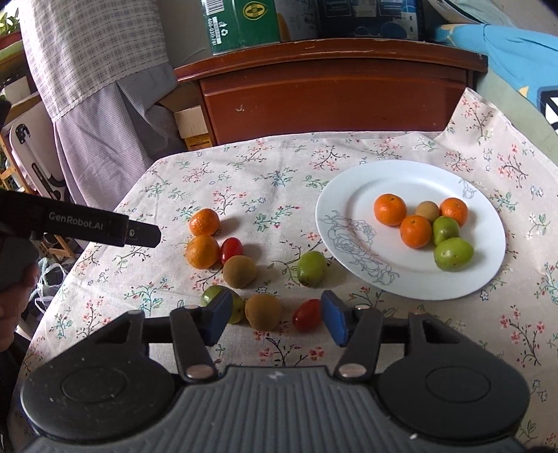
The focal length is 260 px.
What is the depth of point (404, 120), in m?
0.35
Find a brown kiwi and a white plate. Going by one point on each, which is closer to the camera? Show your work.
Brown kiwi: at (262, 308), depth ~ 18.1 cm
White plate: at (370, 249), depth ~ 22.5 cm
Comparison: 18.1 < 22.5
Closer: brown kiwi
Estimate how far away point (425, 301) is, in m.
0.18
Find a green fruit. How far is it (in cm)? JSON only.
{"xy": [454, 252], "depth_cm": 17.2}
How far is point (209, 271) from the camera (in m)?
0.25
